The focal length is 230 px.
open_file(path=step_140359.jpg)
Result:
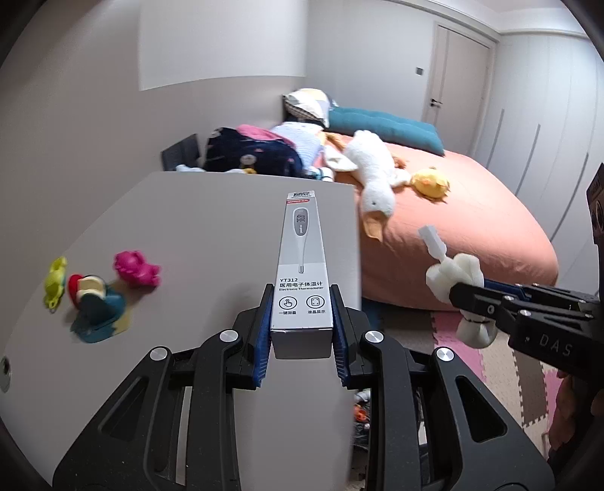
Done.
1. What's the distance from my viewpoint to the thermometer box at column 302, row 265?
0.124 meters
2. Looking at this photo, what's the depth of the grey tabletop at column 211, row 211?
0.362 meters
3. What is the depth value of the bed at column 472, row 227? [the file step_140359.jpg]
0.896 meters
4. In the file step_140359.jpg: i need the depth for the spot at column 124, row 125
0.352 meters
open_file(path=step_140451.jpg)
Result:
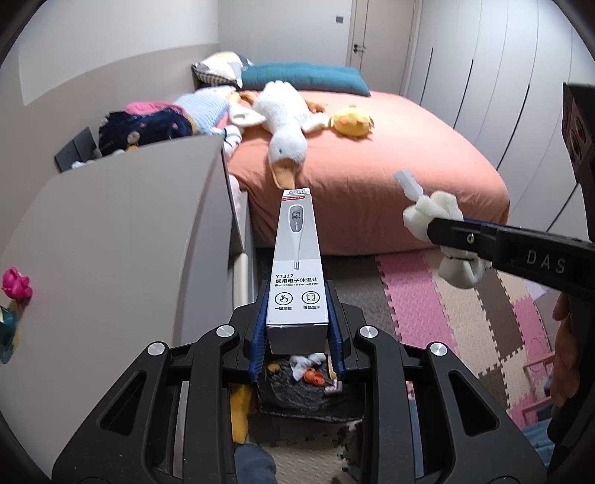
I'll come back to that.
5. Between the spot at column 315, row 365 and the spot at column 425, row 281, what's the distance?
0.690 meters
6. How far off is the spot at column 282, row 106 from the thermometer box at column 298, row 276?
1.002 meters
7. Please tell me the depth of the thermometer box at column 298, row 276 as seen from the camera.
0.114 meters
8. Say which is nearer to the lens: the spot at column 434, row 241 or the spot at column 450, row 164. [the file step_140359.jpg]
the spot at column 434, row 241
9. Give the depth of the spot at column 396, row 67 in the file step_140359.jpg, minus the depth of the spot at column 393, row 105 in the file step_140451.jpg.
0.618 meters
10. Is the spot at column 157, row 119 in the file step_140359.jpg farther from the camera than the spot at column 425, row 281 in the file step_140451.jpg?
no
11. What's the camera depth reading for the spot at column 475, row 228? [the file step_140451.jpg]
0.109 meters
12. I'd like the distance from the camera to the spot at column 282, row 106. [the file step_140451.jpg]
0.909 meters
